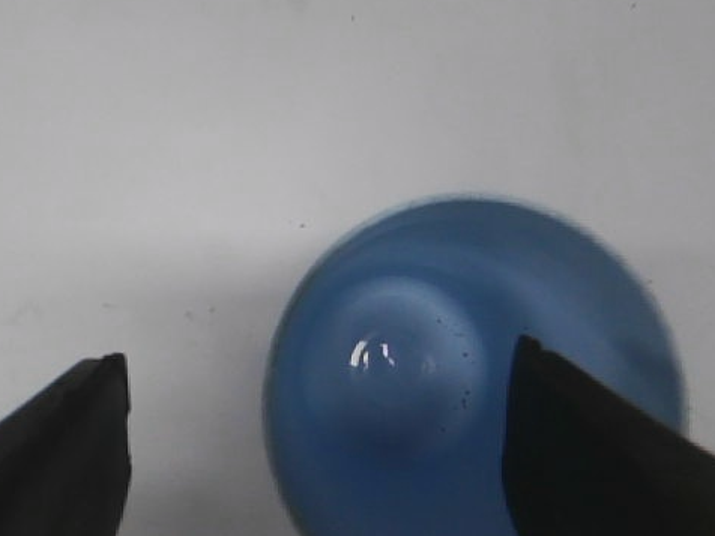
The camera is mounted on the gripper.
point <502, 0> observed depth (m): 0.226
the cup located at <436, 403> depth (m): 0.211
